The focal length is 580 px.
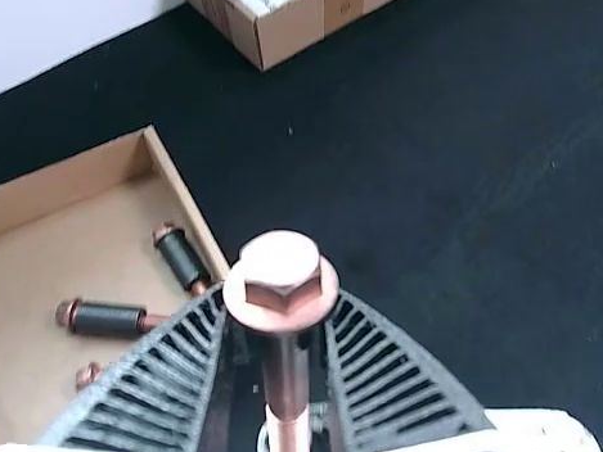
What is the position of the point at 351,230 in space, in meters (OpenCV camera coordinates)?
(0.035, 0.003, 0.408)

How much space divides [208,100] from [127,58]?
89 millimetres

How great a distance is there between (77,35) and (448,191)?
1.135 ft

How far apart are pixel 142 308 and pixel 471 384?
0.206 meters

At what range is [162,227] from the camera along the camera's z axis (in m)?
0.399

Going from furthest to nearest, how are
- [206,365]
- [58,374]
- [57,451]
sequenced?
[58,374] > [206,365] > [57,451]

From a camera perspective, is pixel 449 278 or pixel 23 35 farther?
pixel 23 35

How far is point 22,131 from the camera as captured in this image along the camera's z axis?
46.2 cm

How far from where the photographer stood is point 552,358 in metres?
0.359

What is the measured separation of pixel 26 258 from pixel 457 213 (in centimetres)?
29.9

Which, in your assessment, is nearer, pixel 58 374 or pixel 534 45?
pixel 58 374

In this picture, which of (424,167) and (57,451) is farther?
(424,167)

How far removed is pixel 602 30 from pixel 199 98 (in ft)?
1.185

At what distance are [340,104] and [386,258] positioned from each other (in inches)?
5.63

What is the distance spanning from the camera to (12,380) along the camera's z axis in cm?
36.6

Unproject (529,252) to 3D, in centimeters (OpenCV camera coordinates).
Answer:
(15.5, 1.8, 39.6)

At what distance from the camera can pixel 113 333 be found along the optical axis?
0.369 meters

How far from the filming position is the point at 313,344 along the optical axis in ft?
0.416

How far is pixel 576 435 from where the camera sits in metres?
0.335

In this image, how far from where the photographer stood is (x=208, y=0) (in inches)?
19.81

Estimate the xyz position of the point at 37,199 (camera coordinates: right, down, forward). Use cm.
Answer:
(-18.2, -1.9, 41.4)

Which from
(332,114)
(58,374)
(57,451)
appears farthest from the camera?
(332,114)

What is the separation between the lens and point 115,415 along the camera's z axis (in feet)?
0.300
